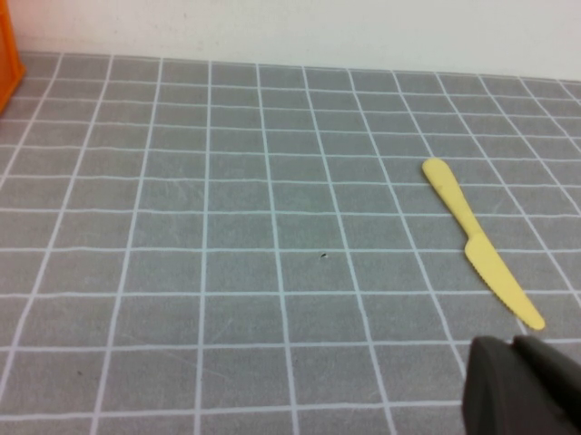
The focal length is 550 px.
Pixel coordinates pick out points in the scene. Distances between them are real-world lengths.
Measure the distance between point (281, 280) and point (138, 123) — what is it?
0.221 meters

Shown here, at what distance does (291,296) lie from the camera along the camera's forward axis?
1.199 ft

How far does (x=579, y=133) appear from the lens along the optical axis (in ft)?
1.922

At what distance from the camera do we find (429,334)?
1.168 feet

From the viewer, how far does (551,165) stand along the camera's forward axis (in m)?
0.528

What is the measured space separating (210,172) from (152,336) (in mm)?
169

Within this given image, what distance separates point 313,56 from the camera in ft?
2.029

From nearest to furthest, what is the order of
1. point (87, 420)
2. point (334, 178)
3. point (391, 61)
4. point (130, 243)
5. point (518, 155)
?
point (87, 420) → point (130, 243) → point (334, 178) → point (518, 155) → point (391, 61)

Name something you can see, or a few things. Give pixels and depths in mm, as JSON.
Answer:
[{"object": "yellow knife", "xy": [481, 246], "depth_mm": 420}]

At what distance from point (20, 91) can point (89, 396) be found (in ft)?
1.113

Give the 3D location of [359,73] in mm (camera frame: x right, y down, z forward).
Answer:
(81, -177, 627)

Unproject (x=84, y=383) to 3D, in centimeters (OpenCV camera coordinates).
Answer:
(-11.1, 8.4, 30.1)

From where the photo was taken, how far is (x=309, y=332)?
1.135ft

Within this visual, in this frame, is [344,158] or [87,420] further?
[344,158]

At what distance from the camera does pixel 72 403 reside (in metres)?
0.292

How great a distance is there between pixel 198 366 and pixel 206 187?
0.168 meters

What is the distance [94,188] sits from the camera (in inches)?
16.69

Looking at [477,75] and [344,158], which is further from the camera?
[477,75]
